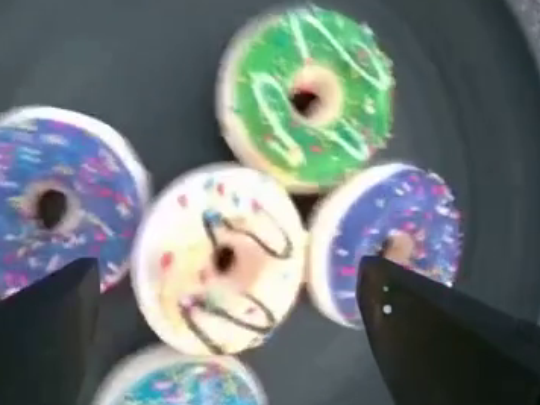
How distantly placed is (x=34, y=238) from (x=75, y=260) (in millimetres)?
16

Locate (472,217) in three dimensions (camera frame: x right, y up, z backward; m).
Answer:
(0.062, -0.005, -0.165)

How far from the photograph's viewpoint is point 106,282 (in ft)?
0.378

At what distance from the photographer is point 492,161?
0.534 feet

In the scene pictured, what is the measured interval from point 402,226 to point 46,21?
0.343 feet

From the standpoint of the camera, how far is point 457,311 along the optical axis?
0.083 m

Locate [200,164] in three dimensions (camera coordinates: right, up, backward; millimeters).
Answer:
(-19, 10, -134)

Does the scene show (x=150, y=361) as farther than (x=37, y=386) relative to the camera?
Yes

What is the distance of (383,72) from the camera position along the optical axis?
13.4cm

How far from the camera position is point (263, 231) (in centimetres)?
12.4

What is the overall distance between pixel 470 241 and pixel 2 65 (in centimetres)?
14.5

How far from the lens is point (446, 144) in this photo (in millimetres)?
160

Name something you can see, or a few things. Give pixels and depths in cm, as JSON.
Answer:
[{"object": "black plate", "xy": [153, 23], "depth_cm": 12.3}]

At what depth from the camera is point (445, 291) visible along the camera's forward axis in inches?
3.61

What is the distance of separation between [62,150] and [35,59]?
2.5cm

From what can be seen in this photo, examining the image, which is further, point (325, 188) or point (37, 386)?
point (325, 188)

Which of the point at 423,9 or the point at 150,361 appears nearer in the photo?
the point at 150,361

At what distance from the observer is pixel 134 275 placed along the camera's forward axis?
11.5 cm
